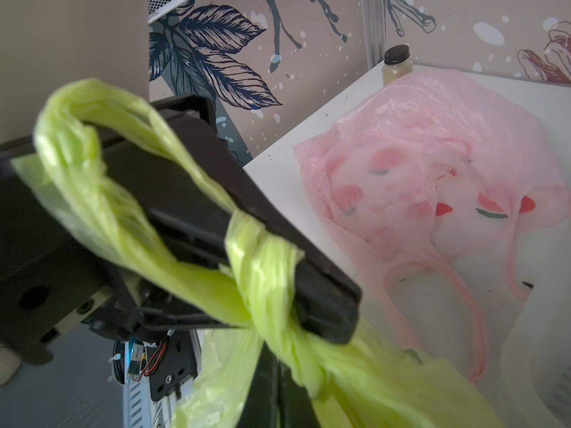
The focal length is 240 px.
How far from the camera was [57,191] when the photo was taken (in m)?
0.06

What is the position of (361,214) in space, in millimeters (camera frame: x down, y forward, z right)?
(1, 403, 124)

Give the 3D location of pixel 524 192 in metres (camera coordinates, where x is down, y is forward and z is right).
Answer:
(-0.026, 0.323, 0.307)

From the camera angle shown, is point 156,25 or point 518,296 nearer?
point 518,296

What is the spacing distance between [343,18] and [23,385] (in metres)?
1.03

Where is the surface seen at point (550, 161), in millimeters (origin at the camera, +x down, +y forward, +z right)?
(-62, 318, 334)

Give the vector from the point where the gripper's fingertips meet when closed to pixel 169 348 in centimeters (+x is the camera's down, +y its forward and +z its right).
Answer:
(14.9, 27.9, -18.1)

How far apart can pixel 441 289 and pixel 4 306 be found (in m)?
0.36

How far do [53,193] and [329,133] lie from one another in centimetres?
49.4

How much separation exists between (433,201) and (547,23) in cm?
36.6

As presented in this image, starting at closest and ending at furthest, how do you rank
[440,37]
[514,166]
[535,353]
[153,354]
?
[535,353], [514,166], [153,354], [440,37]

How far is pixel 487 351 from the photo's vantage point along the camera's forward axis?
258 mm

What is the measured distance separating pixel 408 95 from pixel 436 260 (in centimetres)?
28.6

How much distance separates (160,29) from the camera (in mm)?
451

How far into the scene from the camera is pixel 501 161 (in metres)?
0.36

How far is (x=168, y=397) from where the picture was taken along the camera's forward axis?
33.5cm

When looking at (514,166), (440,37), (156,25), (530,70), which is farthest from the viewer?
(440,37)

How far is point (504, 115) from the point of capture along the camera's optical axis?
0.36 metres

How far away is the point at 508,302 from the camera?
0.28 meters

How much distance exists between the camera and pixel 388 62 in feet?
1.54

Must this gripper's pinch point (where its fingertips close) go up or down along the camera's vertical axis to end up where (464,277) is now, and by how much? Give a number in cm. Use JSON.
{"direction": "down", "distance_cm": 2.2}

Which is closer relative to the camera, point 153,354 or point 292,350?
point 292,350

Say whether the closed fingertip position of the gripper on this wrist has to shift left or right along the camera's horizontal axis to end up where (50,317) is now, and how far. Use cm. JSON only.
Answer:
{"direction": "left", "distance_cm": 7.6}

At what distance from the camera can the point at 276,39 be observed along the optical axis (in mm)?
568

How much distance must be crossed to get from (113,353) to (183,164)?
496mm

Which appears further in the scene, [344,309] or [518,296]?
[518,296]

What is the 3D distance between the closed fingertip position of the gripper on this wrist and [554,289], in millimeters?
220
